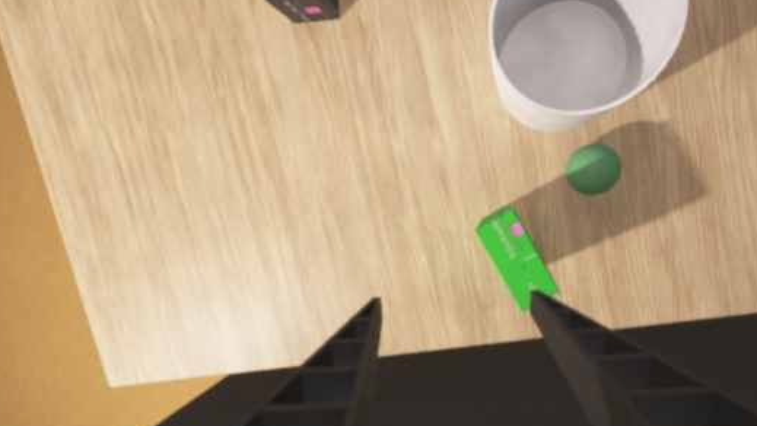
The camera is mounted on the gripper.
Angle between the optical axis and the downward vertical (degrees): 20°
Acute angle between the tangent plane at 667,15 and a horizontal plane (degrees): 89°
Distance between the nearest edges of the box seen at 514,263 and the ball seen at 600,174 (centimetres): 5.0 cm
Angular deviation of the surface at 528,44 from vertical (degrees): 90°
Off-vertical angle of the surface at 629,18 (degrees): 2°
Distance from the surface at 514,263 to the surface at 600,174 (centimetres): 10.7 cm
